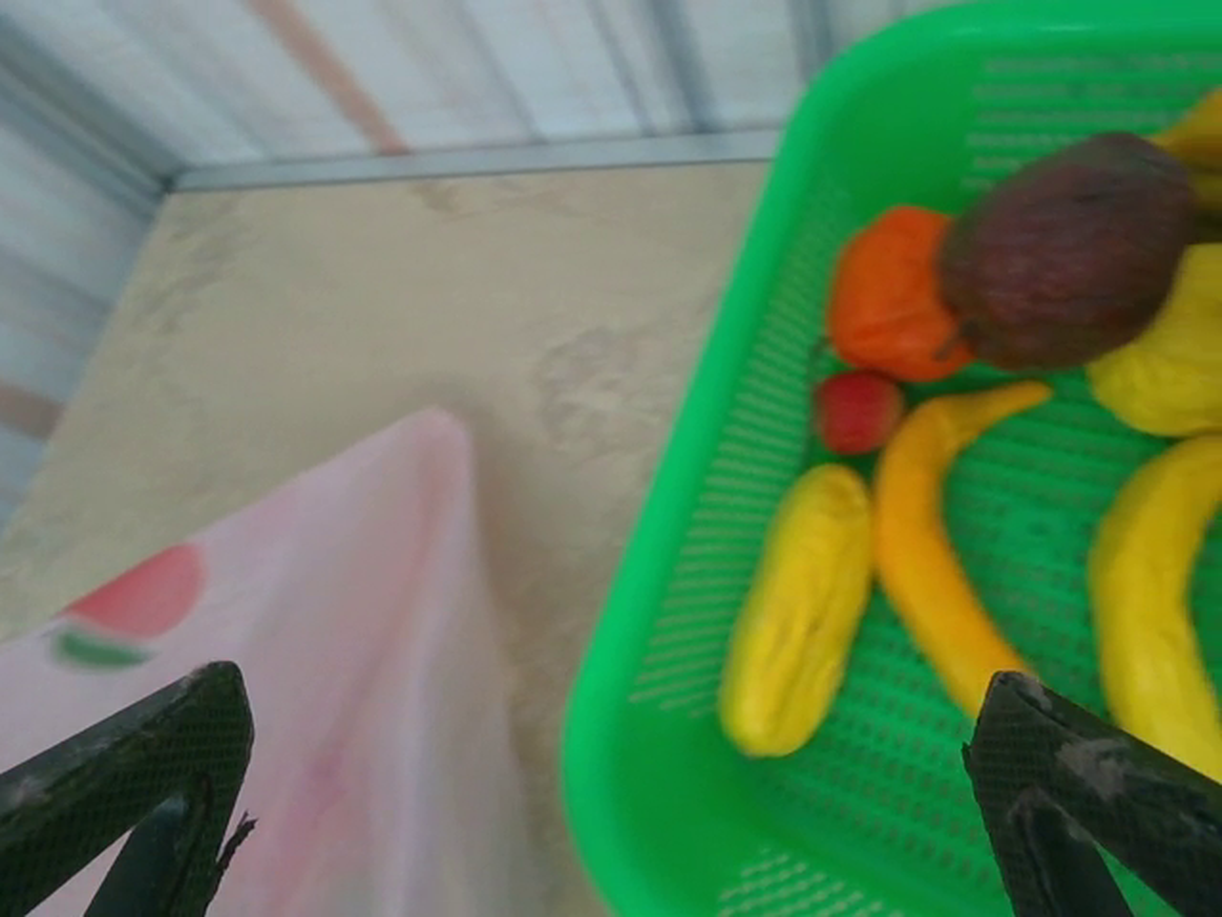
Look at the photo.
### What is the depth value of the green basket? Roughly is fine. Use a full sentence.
The picture puts the green basket at a depth of 12 in.

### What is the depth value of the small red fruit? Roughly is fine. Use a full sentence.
The picture puts the small red fruit at a depth of 13 in.

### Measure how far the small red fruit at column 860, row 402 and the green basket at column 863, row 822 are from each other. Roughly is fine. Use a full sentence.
The straight-line distance between the small red fruit at column 860, row 402 and the green basket at column 863, row 822 is 7 in.

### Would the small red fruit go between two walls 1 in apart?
Nope.

